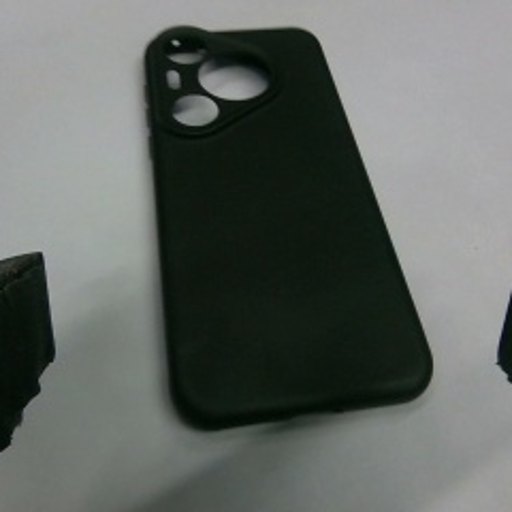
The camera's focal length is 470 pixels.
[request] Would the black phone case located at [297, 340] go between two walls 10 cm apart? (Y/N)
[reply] Y
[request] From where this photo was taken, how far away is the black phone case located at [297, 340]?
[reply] 5.3 in
